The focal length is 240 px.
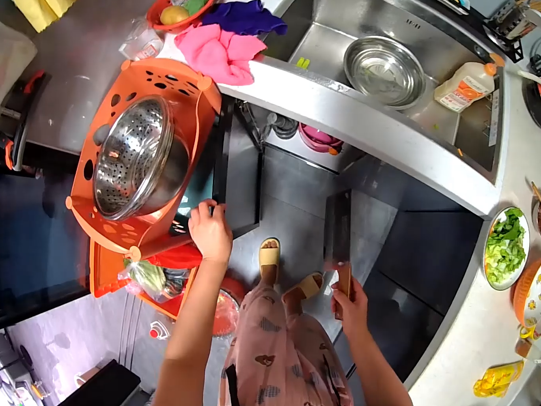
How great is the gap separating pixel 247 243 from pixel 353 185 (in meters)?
0.638

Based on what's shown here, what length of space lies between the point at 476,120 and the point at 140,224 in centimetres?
108.3

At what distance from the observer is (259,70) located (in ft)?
1.515

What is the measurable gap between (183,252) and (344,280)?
45.6 centimetres

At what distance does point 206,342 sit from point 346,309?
27.5 centimetres

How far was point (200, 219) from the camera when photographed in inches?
18.09

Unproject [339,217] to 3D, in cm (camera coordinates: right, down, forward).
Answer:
(15.8, 3.4, 54.4)

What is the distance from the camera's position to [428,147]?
1.401ft

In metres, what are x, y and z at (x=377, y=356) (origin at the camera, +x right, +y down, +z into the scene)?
(0.197, 0.298, 0.364)

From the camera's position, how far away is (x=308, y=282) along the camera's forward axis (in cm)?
118.7

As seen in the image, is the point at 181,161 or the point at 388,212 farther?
the point at 388,212

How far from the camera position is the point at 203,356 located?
0.356 metres

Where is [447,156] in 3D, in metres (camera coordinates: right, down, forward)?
(0.386, -0.104, 0.423)

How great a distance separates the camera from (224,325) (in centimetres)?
101.9

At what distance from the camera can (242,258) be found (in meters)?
1.259

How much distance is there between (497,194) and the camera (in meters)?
0.408

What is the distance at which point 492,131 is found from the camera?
0.429 meters

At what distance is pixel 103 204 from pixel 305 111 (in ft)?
1.697

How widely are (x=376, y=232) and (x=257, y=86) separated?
39.84 inches
